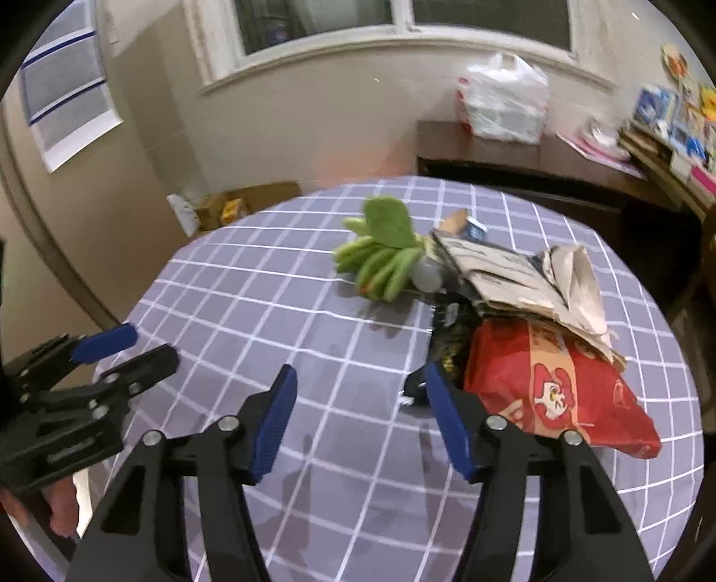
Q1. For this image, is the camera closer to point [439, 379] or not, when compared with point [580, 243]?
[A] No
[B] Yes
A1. [B]

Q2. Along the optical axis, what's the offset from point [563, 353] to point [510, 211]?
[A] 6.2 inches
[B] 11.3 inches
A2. [A]

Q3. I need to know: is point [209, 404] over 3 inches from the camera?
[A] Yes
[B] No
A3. [A]

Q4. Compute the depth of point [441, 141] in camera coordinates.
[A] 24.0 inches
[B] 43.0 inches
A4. [A]

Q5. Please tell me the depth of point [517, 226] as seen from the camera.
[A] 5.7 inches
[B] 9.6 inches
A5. [B]

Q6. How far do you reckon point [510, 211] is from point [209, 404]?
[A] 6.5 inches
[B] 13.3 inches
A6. [B]

